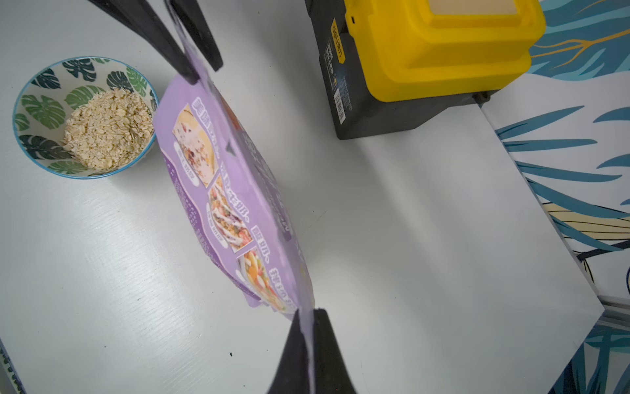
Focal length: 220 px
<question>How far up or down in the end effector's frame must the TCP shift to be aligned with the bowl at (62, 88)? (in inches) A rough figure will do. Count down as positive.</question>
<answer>-3</answer>
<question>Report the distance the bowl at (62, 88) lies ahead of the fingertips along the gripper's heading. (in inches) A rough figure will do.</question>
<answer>7</answer>
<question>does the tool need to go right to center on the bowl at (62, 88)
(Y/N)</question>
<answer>N</answer>
